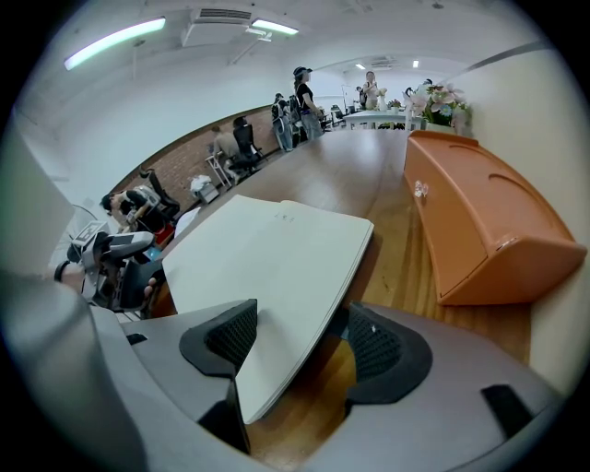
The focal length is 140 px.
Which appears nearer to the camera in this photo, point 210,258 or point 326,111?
point 210,258

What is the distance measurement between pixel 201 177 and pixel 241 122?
1.31 m

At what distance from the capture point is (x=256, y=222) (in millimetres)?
190

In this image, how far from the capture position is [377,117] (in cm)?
103.0

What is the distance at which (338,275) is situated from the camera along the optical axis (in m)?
0.11

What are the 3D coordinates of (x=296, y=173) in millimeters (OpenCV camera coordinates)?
(-12, -144, 318)

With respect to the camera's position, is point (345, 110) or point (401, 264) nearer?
point (401, 264)

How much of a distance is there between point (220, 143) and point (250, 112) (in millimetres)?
1585

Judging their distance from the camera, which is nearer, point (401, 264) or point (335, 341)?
point (335, 341)

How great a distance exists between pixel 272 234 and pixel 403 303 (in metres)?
0.15

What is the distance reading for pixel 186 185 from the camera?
234.4cm

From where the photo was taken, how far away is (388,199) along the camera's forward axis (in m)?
0.18

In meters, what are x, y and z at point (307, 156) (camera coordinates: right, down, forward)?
(0.020, -0.245, 0.407)

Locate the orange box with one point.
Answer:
(484, 222)

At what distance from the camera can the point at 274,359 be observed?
0.08 m

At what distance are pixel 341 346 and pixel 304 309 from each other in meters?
0.04

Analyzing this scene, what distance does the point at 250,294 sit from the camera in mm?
119

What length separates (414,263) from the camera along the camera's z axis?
108 mm
